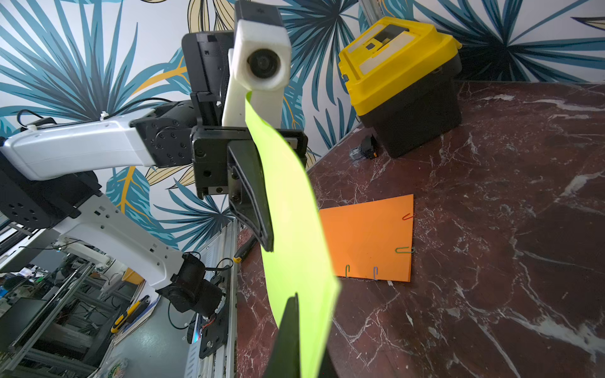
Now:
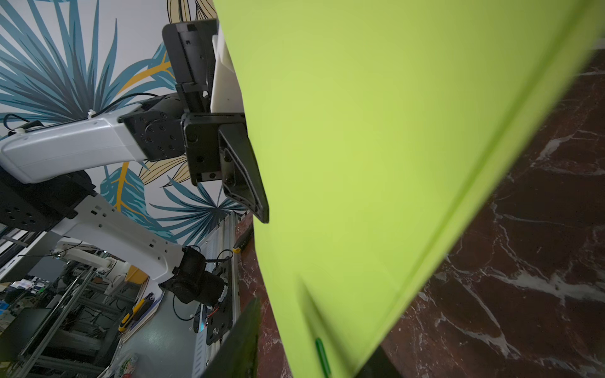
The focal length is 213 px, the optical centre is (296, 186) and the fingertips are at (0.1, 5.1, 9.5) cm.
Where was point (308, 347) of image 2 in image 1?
out of view
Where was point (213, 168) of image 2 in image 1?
[220, 182]
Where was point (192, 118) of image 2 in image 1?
[202, 132]
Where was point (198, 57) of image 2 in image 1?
[216, 68]
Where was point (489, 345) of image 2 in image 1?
out of view
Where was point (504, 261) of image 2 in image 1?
[526, 304]
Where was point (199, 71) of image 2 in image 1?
[215, 82]
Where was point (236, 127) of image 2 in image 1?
[245, 144]
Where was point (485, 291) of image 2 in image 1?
[503, 335]
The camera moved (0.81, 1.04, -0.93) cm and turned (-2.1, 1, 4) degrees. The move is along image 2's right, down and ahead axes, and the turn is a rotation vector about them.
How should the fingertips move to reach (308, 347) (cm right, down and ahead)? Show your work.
In image 1: out of view, so can't triangulate
Depth ~ 9.2 cm
Right of the camera ~ 0.5 cm
Down from the camera ~ 6.5 cm
Offset = (right, down, depth) - fingertips = (0.5, 6.5, 9.2) - (0.1, 5.1, 9.5) = (0.4, 1.4, -0.3) cm
Would closing now pinch that exact spot? maybe
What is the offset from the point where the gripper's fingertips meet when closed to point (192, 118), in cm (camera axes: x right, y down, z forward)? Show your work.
In image 1: (202, 132)
Lens distortion: small, but non-square pixels can throw off triangulation
Depth ~ 17.2 cm
Right of the camera ~ -8.4 cm
Down from the camera ~ -5.1 cm
Offset = (right, down, depth) - fingertips = (-8.4, -5.1, 17.2) - (0.1, 5.1, 9.5) = (-8.5, -10.2, 7.7) cm
Would closing now pinch that exact spot? no
